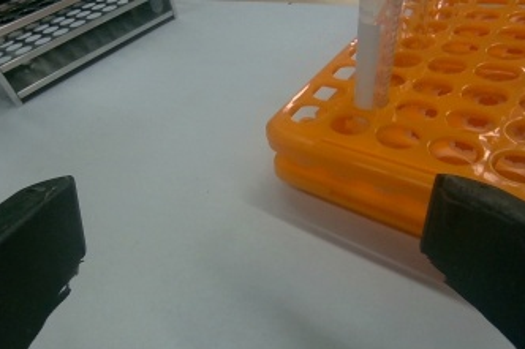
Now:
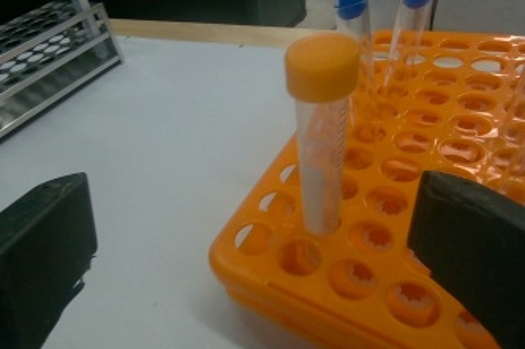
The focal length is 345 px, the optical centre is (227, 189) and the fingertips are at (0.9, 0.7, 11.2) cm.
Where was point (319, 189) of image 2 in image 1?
[373, 66]
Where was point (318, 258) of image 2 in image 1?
[367, 124]
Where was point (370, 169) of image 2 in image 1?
[418, 67]
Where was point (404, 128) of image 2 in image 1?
[453, 39]
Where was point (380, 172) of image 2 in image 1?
[428, 68]
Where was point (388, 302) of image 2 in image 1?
[432, 150]
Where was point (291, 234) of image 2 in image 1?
[342, 111]
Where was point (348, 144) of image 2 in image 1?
[398, 50]
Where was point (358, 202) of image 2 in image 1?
[405, 89]
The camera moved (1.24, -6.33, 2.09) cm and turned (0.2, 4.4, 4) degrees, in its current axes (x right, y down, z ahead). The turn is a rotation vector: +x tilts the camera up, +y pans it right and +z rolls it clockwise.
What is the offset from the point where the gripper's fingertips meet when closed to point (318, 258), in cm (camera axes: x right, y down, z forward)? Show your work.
Same point in image 1: (367, 124)
Lens distortion: small
Without the rotation = (367, 124) rotated by (-0.2, -4.4, -4) degrees = (332, 119)
Parallax in y = 119 − 258 = -139 px
Pixels from centre = 119 − 189 = -70 px
Depth = (focal length × move down − pixels from centre × move ahead) / parallax = (345 × (-6.33) − (-70) × 2.09) / (-139) = (-2183.85 − (-146.3)) / (-139) = -2037.55 / (-139) = 14.7 cm
Right of the camera = (x − centre x) × depth / focal length = (318 − 227) × 14.7 / 345 = 3.9 cm
Down from the camera = (y − centre y) × depth / focal length = (258 − 189) × 14.7 / 345 = 2.9 cm
From the fingertips = (right, down, depth) − fingertips = (3.9, 2.9, 14.7) − (0.9, 0.7, 11.2) = (3.0, 2.2, 3.5) cm
Would the fingertips close on that exact spot? no
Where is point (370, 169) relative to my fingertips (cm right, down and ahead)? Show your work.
Same point in image 1: (418, 67)
Lens distortion: small
Without the rotation = (418, 67) rotated by (-0.2, -4.4, -4) degrees = (376, 61)
Parallax in y = 61 − 169 = -108 px
Pixels from centre = 61 − 189 = -128 px
Depth = (focal length × move down − pixels from centre × move ahead) / parallax = (345 × (-6.33) − (-128) × 2.09) / (-108) = (-2183.85 − (-267.52)) / (-108) = -1916.33 / (-108) = 17.7 cm
Right of the camera = (x − centre x) × depth / focal length = (370 − 227) × 17.7 / 345 = 7.3 cm
Down from the camera = (y − centre y) × depth / focal length = (169 − 189) × 17.7 / 345 = -1.0 cm
From the fingertips = (right, down, depth) − fingertips = (7.3, -1.0, 17.7) − (0.9, 0.7, 11.2) = (6.4, -1.7, 6.5) cm
Would the fingertips close on that exact spot? no
